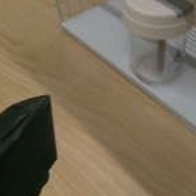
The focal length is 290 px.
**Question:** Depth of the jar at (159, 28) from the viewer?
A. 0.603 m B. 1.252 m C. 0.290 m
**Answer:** C. 0.290 m

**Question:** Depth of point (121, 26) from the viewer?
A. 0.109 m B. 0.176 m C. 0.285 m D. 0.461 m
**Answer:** D. 0.461 m

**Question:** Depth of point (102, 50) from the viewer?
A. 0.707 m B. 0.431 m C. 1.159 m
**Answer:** B. 0.431 m

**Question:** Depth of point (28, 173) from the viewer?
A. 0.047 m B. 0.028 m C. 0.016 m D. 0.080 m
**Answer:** D. 0.080 m

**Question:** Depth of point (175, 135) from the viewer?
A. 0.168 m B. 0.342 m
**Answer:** B. 0.342 m

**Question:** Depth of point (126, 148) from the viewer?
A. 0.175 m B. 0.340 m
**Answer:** B. 0.340 m

